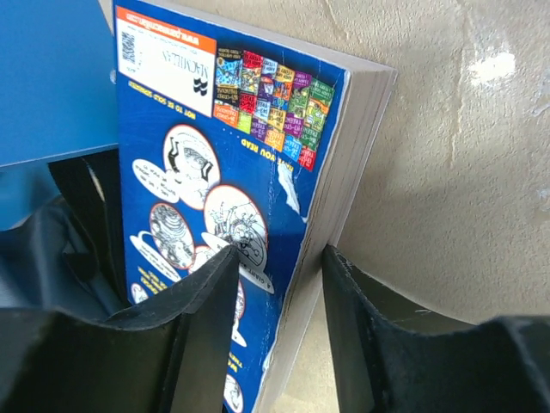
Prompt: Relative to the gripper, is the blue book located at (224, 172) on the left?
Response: Yes.

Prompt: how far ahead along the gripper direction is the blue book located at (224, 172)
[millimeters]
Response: 16

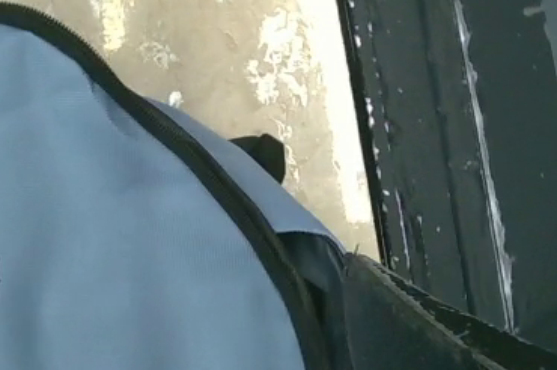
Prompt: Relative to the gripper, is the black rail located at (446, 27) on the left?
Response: No.

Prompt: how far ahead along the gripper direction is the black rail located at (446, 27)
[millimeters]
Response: 214

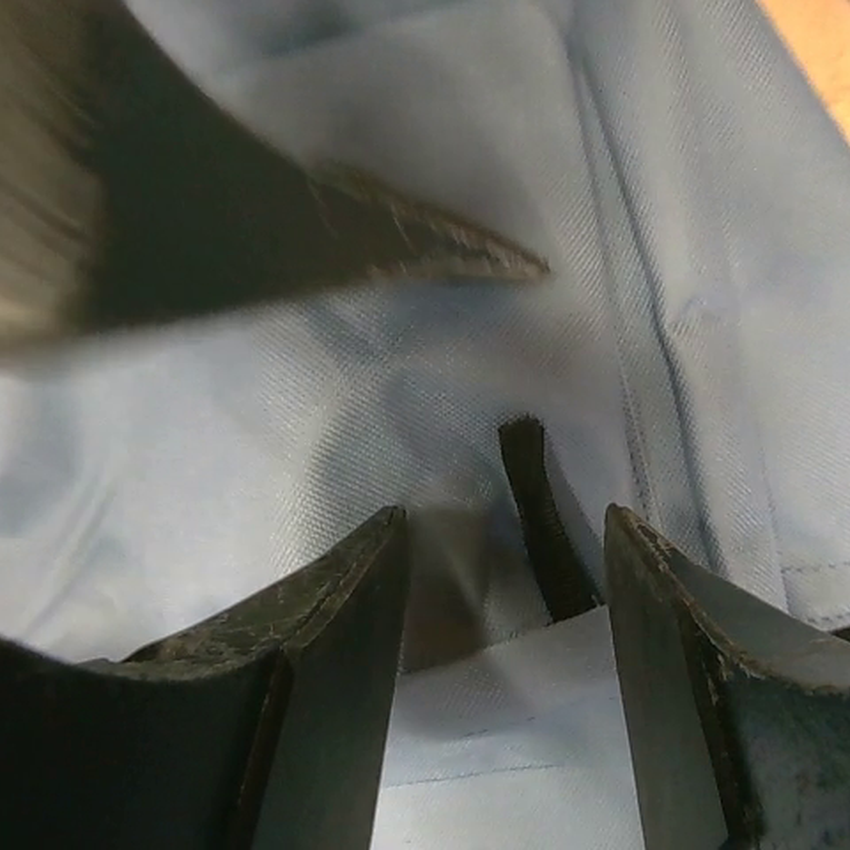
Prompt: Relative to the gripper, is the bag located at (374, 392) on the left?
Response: Yes.

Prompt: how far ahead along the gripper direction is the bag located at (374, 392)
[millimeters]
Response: 17

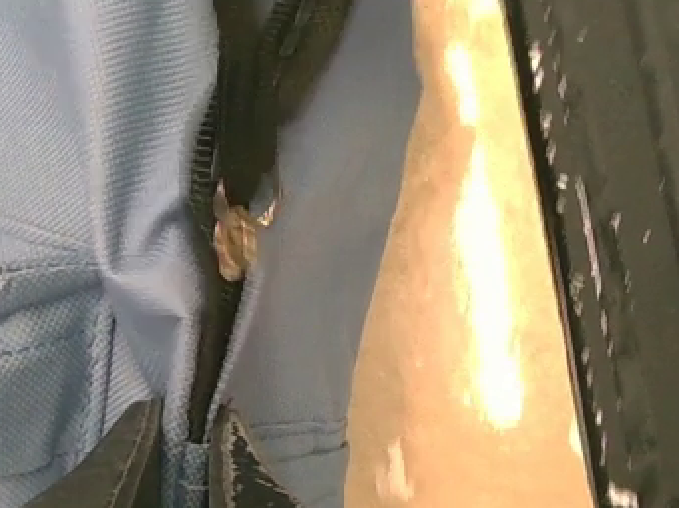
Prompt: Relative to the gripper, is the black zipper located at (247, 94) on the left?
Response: No.

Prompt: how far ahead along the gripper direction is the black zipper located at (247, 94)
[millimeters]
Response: 50

